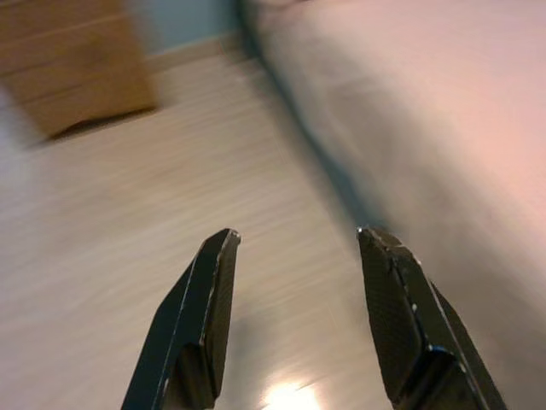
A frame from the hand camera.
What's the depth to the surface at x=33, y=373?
78.1 cm
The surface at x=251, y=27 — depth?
94.8 cm
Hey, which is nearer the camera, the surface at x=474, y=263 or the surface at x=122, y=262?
the surface at x=474, y=263
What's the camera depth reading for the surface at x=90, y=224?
91.1 cm
